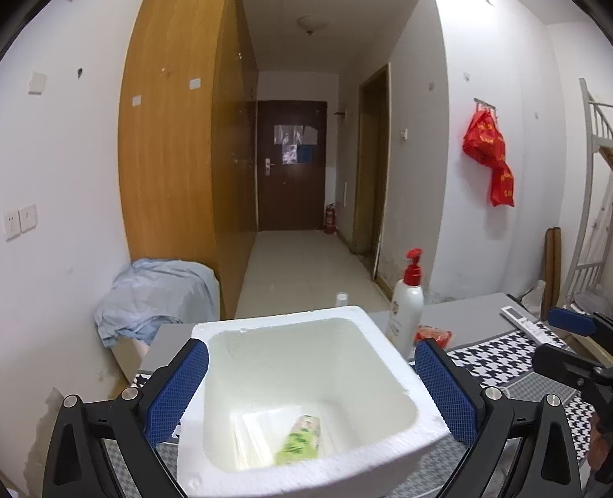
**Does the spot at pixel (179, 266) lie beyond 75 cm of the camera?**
yep

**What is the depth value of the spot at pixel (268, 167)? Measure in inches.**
approximately 141.6 in

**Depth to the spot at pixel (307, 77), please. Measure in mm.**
approximately 3193 mm

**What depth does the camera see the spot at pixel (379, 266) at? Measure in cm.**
approximately 223.0 cm

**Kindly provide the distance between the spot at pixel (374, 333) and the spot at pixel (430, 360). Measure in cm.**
approximately 13.8 cm

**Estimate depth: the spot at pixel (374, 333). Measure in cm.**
approximately 22.2 cm

